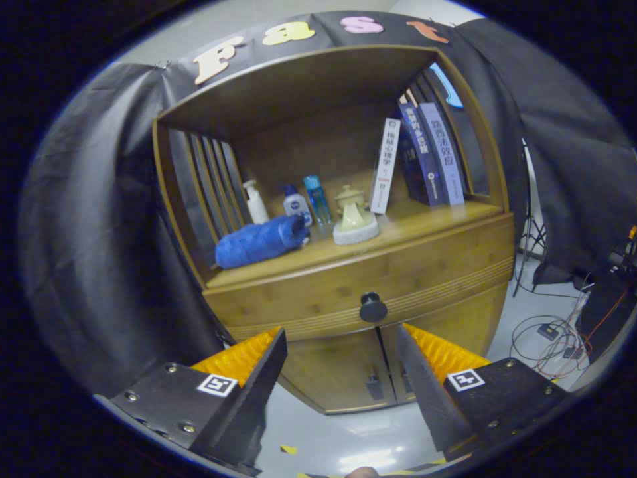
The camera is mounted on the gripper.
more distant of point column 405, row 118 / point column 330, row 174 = Point column 330, row 174.
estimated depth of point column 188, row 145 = 36.2 centimetres.
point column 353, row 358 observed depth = 35.5 centimetres.
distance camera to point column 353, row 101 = 49.2 centimetres.
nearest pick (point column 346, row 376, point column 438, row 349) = Point column 438, row 349.
